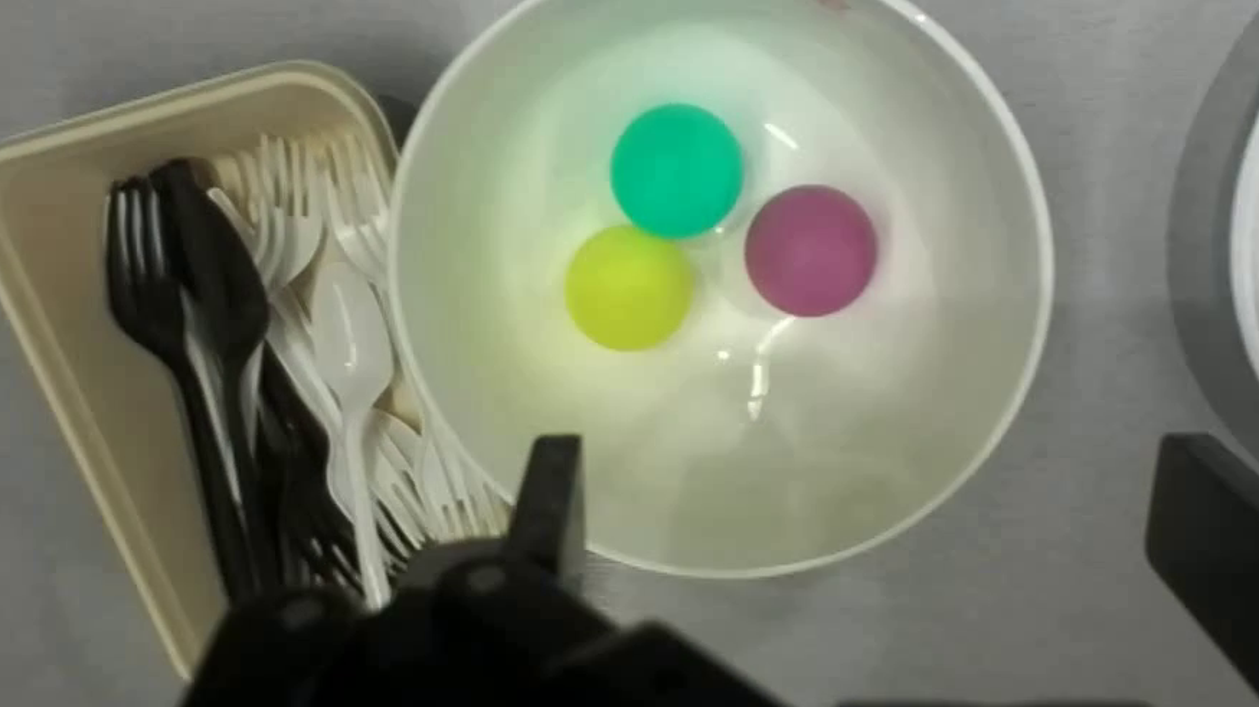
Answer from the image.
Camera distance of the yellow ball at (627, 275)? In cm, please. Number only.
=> 33.5
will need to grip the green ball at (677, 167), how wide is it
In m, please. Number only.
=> 0.038
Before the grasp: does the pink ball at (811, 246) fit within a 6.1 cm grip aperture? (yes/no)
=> yes
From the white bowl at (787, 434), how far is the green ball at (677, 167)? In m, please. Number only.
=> 0.100
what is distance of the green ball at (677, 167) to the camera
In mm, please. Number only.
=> 296
